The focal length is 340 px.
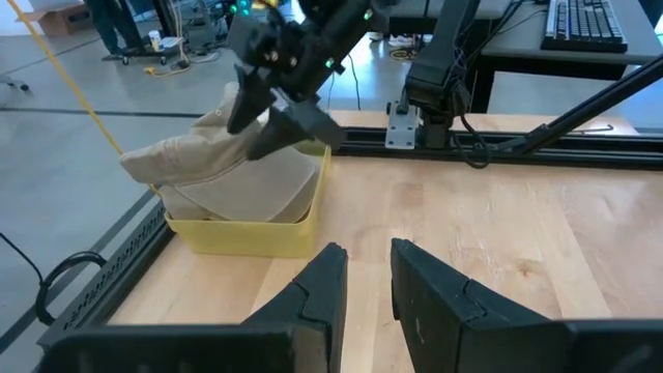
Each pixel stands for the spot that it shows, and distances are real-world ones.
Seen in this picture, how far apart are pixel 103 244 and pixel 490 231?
195.9cm

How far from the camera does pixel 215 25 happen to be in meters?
4.517

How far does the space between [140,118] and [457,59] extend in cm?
312.0

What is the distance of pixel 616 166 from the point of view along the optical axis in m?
0.520

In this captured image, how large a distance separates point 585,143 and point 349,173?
0.398 m

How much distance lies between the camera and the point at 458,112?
1.785ft

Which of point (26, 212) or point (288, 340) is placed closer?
point (288, 340)

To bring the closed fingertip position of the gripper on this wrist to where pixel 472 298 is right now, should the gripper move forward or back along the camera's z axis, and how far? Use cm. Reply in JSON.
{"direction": "back", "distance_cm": 4.4}

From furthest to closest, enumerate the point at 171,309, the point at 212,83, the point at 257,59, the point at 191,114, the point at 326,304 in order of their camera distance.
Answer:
the point at 212,83
the point at 191,114
the point at 171,309
the point at 257,59
the point at 326,304

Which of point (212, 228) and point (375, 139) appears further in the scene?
point (375, 139)

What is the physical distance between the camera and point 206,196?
0.414 m

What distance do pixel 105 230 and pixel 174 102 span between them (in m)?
1.717

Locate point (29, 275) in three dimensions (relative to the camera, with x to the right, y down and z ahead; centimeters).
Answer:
(-150.0, 41.9, 163.2)

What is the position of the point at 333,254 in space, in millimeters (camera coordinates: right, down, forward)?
(0, 18, 92)

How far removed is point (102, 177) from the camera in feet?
7.448

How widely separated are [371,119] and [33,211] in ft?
7.713

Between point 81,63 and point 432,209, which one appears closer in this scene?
point 432,209

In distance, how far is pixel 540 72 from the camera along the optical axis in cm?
79.0

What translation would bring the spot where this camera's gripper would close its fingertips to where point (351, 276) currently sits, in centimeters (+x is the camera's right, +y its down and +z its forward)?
(1.1, 8.5, 29.6)

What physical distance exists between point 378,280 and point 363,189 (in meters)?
0.173

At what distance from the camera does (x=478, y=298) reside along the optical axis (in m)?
0.065

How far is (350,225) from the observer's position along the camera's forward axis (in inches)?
18.58

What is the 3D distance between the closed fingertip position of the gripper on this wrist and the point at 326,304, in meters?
0.046

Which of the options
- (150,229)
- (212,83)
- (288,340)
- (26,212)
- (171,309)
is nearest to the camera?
(288,340)

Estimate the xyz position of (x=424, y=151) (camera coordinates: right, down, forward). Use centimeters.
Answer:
(15.5, -6.5, 57.6)

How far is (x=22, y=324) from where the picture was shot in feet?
4.637

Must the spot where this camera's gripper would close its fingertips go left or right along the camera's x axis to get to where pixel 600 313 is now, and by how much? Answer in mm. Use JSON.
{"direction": "right", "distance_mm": 266}
